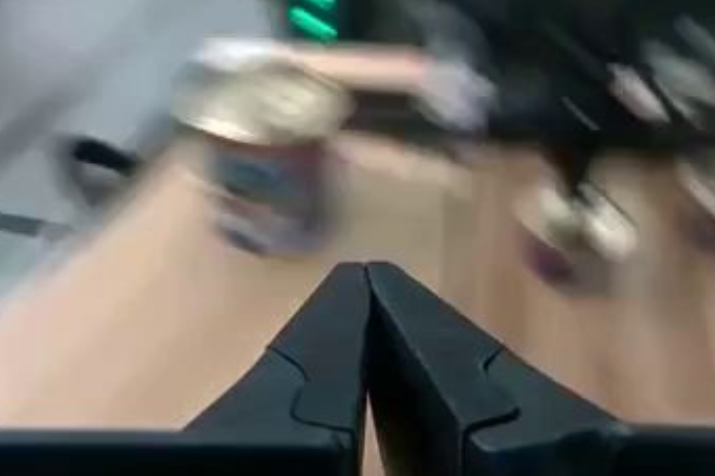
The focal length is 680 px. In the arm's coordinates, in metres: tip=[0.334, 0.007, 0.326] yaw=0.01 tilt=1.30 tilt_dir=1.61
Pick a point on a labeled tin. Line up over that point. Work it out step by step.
Labeled tin: pixel (258, 139)
Spot straight below the gripper: below the image
Offset right in the image ≈ -0.067 m
Offset up in the image ≈ 0.346 m
Image right, in the arm's axes = (cos(yaw), sin(yaw)) = (cos(0.01), sin(0.01)) = (1.000, 0.010)
Image up, in the arm's axes = (-sin(yaw), cos(yaw)) = (-0.010, 1.000)
Move = offset right · image right + offset up · image up = -0.067 · (1.000, 0.010) + 0.346 · (-0.010, 1.000) = (-0.070, 0.345) m
Goal = tip + move = (0.334, 0.007) + (-0.070, 0.345) = (0.264, 0.352) m
Length of the move = √((-0.070)² + 0.345²) = 0.352 m
Lined up before the move (within 0.02 m)? 0.352 ≥ 0.02, so no
